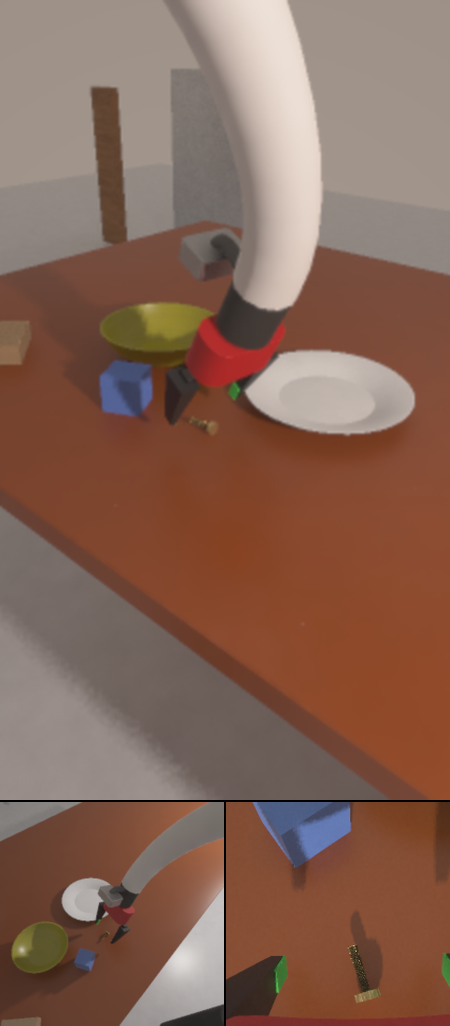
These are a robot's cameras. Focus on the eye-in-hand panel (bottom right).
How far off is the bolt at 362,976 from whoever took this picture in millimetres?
173 mm
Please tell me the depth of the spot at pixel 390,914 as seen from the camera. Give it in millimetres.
189 mm
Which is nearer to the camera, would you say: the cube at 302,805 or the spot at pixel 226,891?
the cube at 302,805
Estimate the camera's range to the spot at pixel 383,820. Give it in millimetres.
205 mm
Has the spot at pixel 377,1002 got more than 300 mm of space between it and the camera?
no
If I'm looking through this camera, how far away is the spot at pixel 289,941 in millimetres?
189 mm
